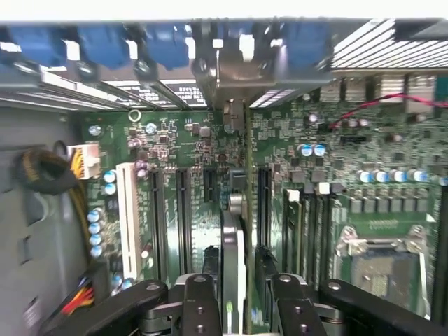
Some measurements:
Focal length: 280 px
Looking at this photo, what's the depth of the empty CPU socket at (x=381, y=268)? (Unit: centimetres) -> 21.9 cm
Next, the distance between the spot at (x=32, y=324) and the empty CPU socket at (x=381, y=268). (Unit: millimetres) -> 246 mm
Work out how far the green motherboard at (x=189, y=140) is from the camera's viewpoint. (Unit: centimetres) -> 20.5 cm
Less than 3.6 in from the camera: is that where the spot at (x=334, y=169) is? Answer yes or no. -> no
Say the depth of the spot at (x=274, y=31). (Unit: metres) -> 0.085 m
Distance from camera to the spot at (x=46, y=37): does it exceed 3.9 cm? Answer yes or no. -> yes
